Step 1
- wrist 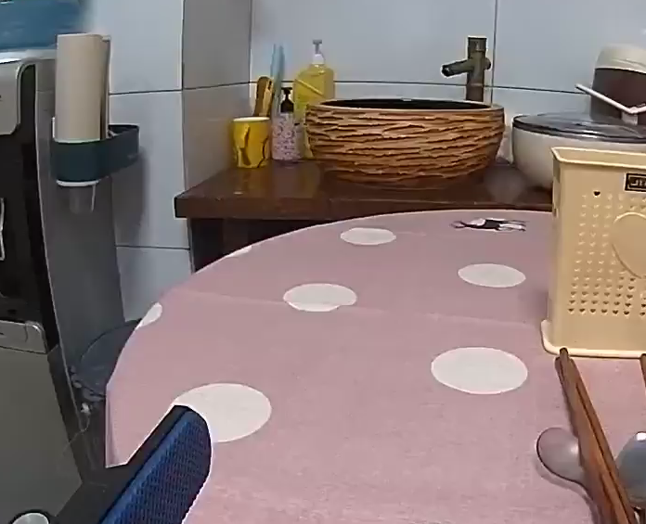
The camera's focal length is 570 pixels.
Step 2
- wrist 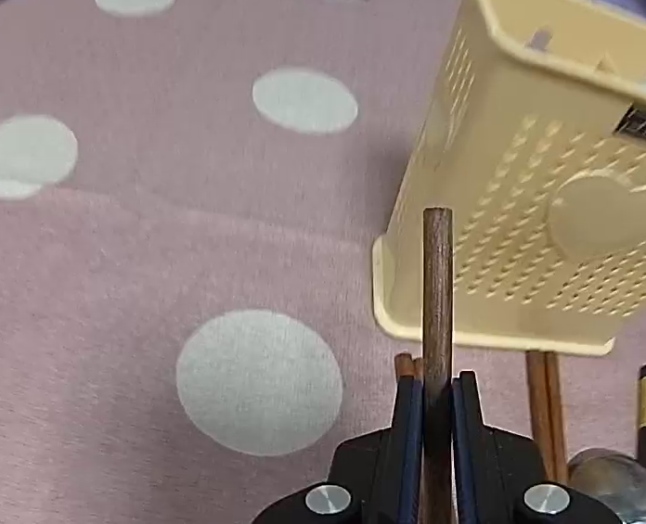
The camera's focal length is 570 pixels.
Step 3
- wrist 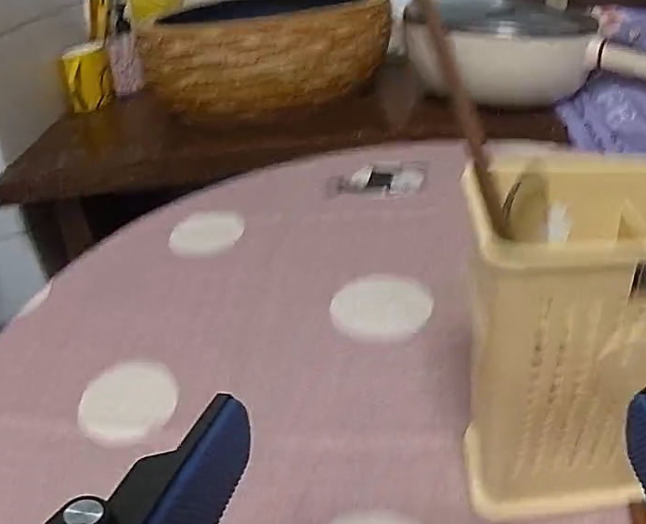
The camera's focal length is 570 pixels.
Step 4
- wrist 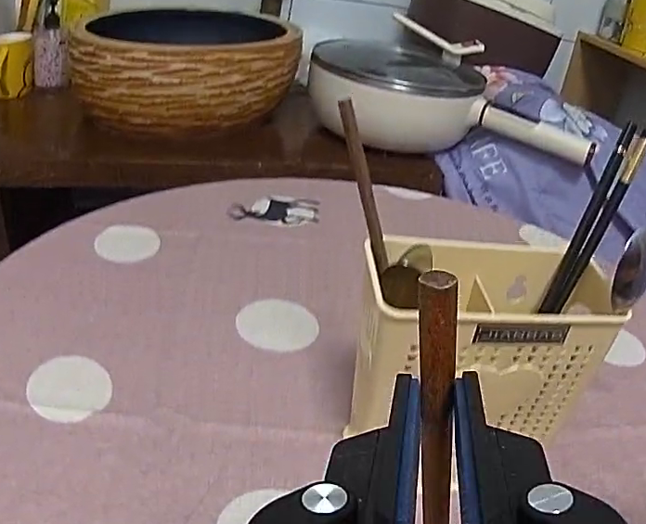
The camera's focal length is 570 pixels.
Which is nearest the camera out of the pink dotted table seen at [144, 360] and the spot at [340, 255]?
The pink dotted table seen at [144, 360]
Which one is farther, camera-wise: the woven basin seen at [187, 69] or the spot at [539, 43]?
The spot at [539, 43]
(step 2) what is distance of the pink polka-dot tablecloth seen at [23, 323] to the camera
231 millimetres
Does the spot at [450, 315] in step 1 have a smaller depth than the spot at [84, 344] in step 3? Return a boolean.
False
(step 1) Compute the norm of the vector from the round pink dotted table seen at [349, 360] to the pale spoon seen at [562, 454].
182 millimetres
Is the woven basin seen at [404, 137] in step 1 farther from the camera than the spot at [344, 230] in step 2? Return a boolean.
True
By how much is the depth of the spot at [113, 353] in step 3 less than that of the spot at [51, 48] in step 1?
488 millimetres
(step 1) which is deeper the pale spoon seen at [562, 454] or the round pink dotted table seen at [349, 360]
The round pink dotted table
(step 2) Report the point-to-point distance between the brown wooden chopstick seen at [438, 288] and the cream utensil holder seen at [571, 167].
91 millimetres
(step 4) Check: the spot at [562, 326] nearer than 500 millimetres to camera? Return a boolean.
True
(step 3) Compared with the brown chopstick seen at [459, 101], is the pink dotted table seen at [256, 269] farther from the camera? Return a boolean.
True
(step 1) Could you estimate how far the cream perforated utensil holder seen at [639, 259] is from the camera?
370 millimetres
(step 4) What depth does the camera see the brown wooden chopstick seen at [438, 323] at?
112 millimetres
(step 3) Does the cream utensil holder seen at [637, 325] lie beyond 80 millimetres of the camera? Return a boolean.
True
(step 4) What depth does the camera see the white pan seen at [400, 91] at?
758 millimetres
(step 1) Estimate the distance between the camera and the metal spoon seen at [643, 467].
260 millimetres
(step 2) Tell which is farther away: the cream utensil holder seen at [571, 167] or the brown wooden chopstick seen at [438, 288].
The cream utensil holder
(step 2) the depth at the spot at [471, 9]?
173 millimetres
